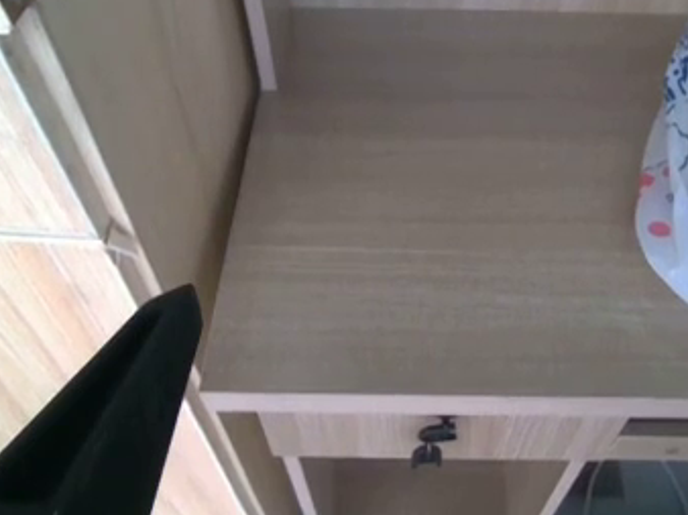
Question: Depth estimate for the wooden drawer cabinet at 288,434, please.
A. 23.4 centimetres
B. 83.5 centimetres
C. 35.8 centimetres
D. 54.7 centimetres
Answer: D. 54.7 centimetres

